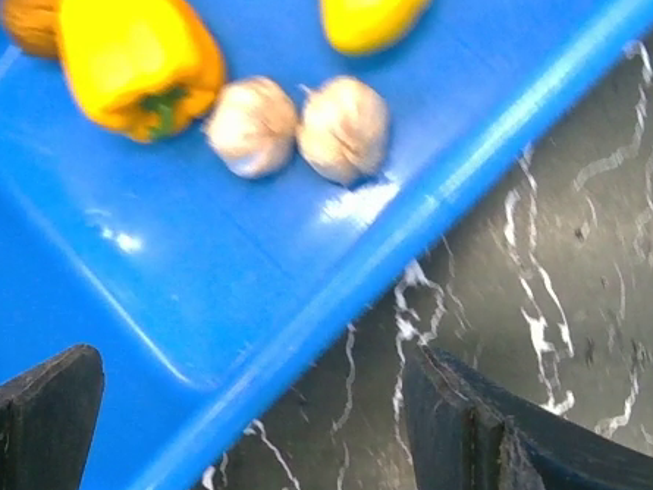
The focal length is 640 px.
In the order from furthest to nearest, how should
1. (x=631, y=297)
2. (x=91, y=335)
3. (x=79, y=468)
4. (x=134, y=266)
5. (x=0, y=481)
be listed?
(x=134, y=266), (x=91, y=335), (x=631, y=297), (x=79, y=468), (x=0, y=481)

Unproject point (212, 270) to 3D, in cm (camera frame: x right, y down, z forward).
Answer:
(-6.5, 1.5, 35.4)

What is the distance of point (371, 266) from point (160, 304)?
18.3 centimetres

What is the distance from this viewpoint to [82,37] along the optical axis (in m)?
0.31

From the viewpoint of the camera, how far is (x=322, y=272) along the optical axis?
0.34m

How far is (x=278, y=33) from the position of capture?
1.161ft

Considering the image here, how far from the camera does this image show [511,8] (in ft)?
1.08

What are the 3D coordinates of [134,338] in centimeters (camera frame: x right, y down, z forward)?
(-11.1, 5.4, 35.8)

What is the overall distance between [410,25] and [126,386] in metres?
0.23

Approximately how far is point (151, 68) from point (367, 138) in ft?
0.35

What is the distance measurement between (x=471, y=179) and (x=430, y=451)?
112 mm

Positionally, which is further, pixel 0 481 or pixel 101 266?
pixel 101 266

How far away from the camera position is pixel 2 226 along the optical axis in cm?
35.3

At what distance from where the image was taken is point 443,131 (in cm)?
33.3

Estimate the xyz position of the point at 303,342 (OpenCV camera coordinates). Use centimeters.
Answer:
(-0.8, 3.4, 21.9)

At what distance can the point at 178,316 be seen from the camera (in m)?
0.36

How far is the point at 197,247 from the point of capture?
357mm

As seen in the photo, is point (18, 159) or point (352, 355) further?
point (18, 159)

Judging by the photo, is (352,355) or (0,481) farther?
(352,355)

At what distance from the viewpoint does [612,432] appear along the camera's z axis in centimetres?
31.1

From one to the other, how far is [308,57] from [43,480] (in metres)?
0.28

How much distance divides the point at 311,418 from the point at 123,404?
9.9 centimetres

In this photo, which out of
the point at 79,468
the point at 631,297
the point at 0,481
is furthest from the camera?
the point at 631,297
